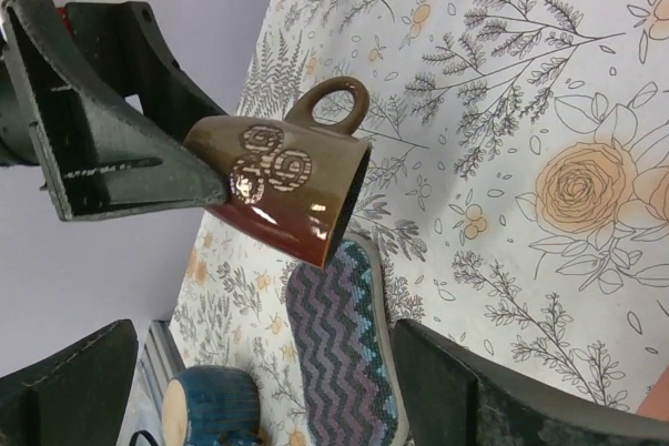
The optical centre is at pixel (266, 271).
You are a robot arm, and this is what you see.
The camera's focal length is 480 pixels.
Query: where is the handle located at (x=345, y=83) relative to the camera? answer as x, y, z in mm, using x right, y down, z forward.
Result: 40, -94, 239
